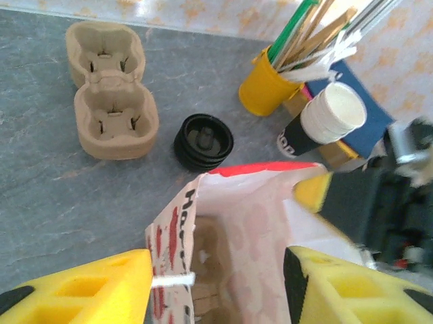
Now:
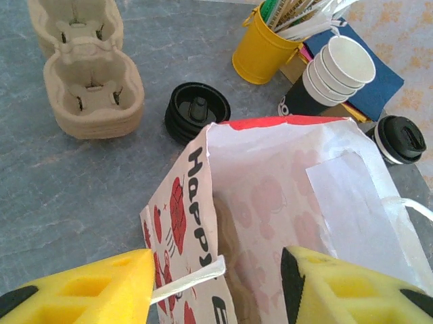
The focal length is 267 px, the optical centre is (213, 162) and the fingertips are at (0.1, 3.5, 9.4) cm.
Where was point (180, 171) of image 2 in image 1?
[179, 202]
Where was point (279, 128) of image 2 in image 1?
[260, 173]
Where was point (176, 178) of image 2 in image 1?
[176, 207]
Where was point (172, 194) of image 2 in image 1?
[172, 218]
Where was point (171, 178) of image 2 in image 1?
[172, 206]
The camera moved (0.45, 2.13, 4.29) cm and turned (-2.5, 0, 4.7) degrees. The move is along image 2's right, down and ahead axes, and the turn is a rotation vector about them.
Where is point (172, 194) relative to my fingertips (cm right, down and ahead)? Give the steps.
Match in image 1: (172, 218)
Lens distortion: too large to triangulate
Estimated depth ≈ 19.3 cm
Right of the camera = (x - centre x) · depth / focal length = (172 - 213) · 19.3 / 267 = -3.0 cm
Down from the camera = (y - centre y) · depth / focal length = (194 - 162) · 19.3 / 267 = 2.3 cm
From the fingertips = (right, down, depth) - fingertips = (-3.0, 2.3, 19.3) - (0.1, 3.5, 9.4) = (-3.1, -1.2, 9.9) cm
Between the fingers? no
